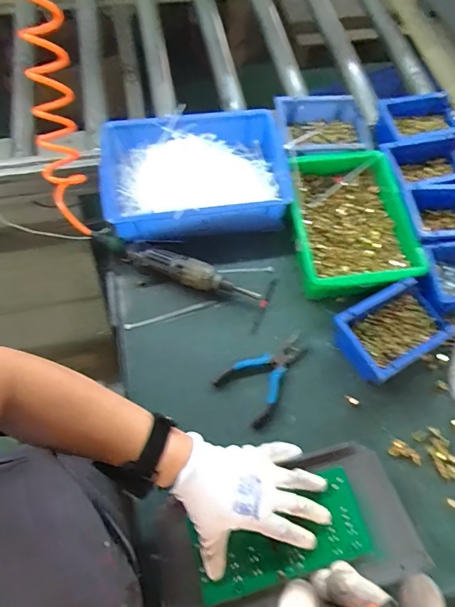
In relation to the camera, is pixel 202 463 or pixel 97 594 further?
pixel 202 463

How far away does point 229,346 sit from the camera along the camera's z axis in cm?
61.4

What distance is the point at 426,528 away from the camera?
0.517 m

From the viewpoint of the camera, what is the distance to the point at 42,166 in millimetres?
777

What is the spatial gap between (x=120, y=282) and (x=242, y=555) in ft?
1.384

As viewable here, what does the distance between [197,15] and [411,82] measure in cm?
68.0

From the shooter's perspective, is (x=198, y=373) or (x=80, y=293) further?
(x=80, y=293)

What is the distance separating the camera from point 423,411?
0.581 metres

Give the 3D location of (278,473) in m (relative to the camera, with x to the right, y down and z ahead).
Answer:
(0.058, 0.194, 0.464)

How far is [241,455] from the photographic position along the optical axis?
1.518 ft

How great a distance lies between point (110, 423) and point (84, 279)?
111.0 centimetres

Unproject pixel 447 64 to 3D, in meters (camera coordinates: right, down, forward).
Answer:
(0.565, -0.614, 1.044)

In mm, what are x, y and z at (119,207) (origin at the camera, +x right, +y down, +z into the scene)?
(-183, -164, 690)

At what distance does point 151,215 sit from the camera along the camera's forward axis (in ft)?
2.037

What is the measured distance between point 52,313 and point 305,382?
1.048 meters

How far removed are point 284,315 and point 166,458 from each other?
31.4 cm

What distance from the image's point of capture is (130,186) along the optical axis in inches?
29.12

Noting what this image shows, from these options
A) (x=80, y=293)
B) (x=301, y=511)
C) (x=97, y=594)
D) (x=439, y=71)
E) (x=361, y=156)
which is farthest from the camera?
(x=80, y=293)

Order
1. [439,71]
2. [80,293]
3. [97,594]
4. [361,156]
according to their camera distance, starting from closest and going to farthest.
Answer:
[97,594]
[361,156]
[439,71]
[80,293]

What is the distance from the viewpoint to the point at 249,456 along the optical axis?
466 mm

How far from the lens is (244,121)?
0.722 metres

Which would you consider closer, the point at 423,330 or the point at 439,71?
the point at 423,330

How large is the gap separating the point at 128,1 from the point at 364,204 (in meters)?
1.011
